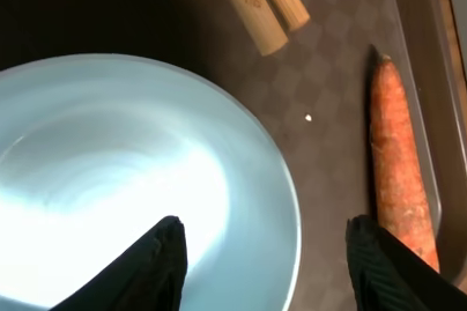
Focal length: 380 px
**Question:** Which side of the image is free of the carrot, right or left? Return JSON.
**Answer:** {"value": "left"}

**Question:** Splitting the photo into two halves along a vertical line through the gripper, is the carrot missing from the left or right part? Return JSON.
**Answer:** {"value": "left"}

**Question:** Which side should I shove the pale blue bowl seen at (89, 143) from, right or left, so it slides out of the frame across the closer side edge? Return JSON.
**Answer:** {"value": "right"}

